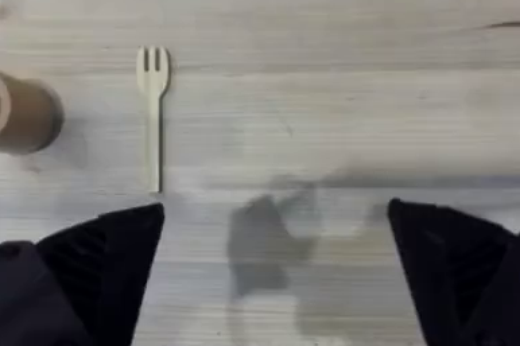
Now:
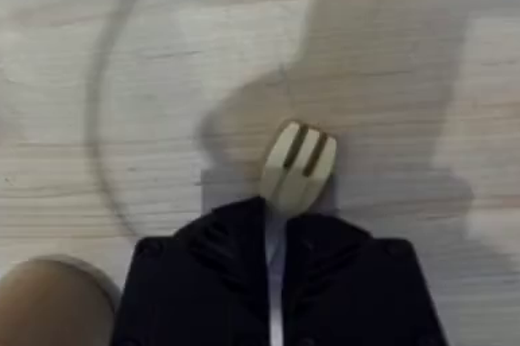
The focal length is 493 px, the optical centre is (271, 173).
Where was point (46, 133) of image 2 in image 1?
[36, 14]
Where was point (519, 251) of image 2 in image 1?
[275, 96]
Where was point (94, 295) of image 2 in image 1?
[37, 101]
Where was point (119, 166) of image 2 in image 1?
[69, 34]
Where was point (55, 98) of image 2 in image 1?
out of view
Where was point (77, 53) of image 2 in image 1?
out of view
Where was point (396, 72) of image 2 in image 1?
out of view
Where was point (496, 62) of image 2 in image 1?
out of view
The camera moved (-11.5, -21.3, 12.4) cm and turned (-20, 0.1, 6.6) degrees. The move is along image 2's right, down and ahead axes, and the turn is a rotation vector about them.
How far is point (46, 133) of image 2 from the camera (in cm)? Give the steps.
Same point in image 1: (36, 14)
Lens distortion: small
With the camera's turn undone = (36, 14) rotated by (20, -0.1, -6.6) degrees = (-41, -173)
Parallax in y = -173 - 133 = -306 px
Pixels from centre = -173 - 173 = -346 px
Depth = (focal length * move down - pixels from centre * move ahead) / parallax = (493 * (-21.3) - (-346) * 12.4) / (-306) = (-10500.9 - (-4290.4)) / (-306) = -6210.5 / (-306) = 20.3 cm
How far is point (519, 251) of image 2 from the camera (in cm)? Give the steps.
Same point in image 1: (275, 96)
Lens distortion: small
With the camera's turn undone = (275, 96) rotated by (20, -0.1, -6.6) degrees = (254, -98)
Parallax in y = -98 - 251 = -349 px
Pixels from centre = -98 - 173 = -271 px
Depth = (focal length * move down - pixels from centre * move ahead) / parallax = (493 * (-21.3) - (-271) * 12.4) / (-349) = (-10500.9 - (-3360.4)) / (-349) = -7140.5 / (-349) = 20.5 cm
